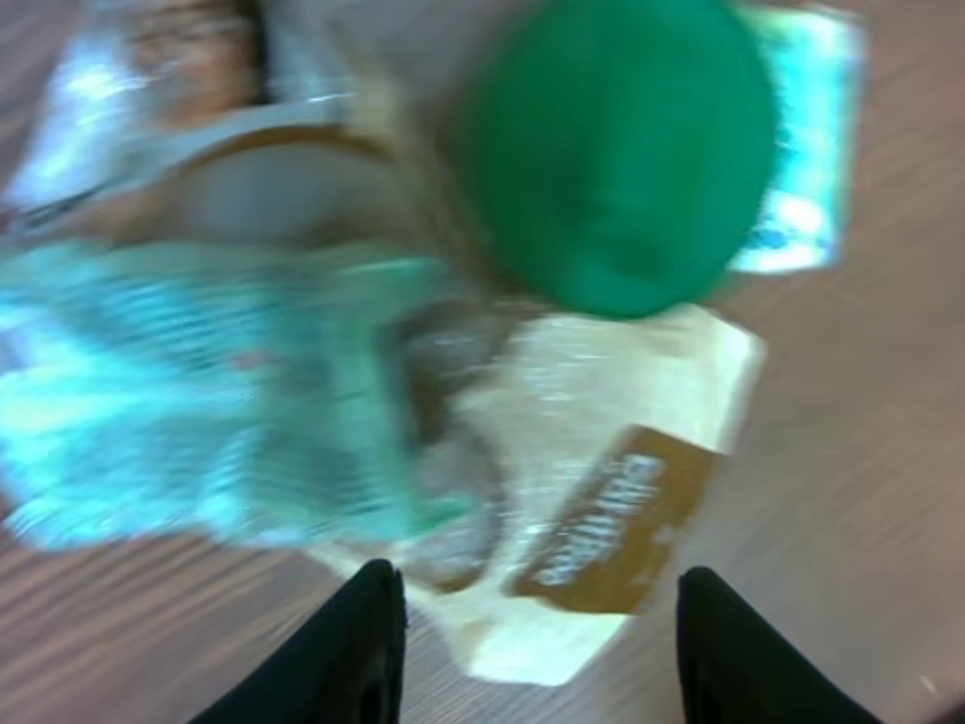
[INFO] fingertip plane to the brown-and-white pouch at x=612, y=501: 9.4 centimetres
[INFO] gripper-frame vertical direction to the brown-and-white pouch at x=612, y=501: down
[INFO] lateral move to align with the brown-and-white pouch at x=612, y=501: right: 1.6 centimetres
